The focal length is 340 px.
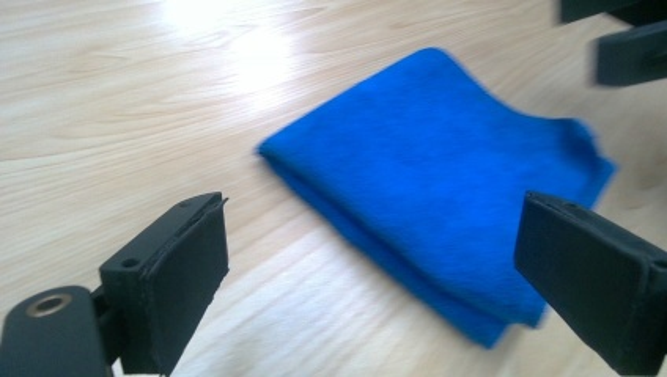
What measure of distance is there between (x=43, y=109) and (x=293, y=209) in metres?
0.151

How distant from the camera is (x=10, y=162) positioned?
0.165 m

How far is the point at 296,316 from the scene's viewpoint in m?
0.143

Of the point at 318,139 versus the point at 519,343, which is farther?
the point at 318,139

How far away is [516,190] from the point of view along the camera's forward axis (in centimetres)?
18.7

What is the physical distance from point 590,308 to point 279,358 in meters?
0.106

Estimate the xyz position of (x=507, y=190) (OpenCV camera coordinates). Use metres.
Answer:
(0.095, 0.001, 0.186)

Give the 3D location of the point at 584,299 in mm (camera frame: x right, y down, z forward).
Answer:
(53, 23, 71)

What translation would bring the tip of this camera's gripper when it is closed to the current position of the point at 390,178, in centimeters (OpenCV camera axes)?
(2.0, -1.3, 6.5)

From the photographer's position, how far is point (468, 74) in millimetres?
240

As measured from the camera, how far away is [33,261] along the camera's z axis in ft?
0.458

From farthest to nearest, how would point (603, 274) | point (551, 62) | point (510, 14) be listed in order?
point (510, 14) → point (551, 62) → point (603, 274)

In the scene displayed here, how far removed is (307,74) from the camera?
24.3 centimetres

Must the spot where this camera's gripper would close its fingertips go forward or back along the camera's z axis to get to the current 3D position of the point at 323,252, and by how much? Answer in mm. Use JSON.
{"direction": "forward", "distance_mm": 49}

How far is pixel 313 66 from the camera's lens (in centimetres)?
25.1

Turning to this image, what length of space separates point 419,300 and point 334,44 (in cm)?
20.7

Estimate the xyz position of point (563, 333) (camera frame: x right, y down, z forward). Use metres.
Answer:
(0.106, 0.067, 0.156)

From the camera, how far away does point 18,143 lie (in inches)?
6.75

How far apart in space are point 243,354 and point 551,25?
0.428 meters

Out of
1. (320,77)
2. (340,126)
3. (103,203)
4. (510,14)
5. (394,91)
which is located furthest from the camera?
(510,14)

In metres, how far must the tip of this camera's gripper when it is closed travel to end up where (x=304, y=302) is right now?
0.058

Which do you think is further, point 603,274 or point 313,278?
point 313,278

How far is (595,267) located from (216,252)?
0.085 metres

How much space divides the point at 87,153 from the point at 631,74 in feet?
0.856

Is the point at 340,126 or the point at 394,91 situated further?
the point at 394,91

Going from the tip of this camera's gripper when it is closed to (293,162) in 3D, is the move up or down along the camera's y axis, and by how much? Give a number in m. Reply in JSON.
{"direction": "up", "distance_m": 0.021}

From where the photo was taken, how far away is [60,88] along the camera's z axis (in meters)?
0.199
